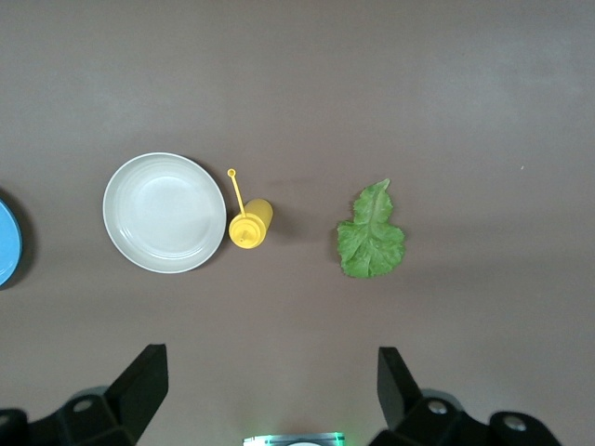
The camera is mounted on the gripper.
[request] Determine whether the surface at (x=476, y=361) is located at a distance greater than 1 metre from the camera.
Options: No | Yes
[reply] No
[request] Please compute the straight-line distance between the surface at (x=349, y=431) and the surface at (x=405, y=84).
Options: 0.365 metres | 1.130 metres | 0.642 metres
[reply] 0.642 metres
[request] Which is at less depth: the surface at (x=349, y=431) or the surface at (x=405, y=84)?
Options: the surface at (x=405, y=84) | the surface at (x=349, y=431)
[reply] the surface at (x=405, y=84)
[request] How far away does the surface at (x=523, y=57) sit from the point where this was shot?
Options: 2.667 metres | 5.860 metres | 1.214 metres | 0.552 metres
[reply] 0.552 metres
[request] Need depth of the surface at (x=329, y=116) from the camera.
Options: 4.178 metres | 0.570 metres | 2.151 metres | 1.107 metres
[reply] 0.570 metres
[request] The surface at (x=476, y=361) to the surface at (x=392, y=145), how far?
Options: 0.100 metres | 0.899 metres | 0.207 metres | 0.432 metres
[reply] 0.432 metres
[request] Calculate the distance from the surface at (x=329, y=116) to the surface at (x=523, y=57).
Options: 0.313 metres | 0.207 metres
[reply] 0.313 metres
[request] Find the distance between the surface at (x=392, y=145) and the camera.
Options: 0.580 metres | 1.098 metres
[reply] 0.580 metres
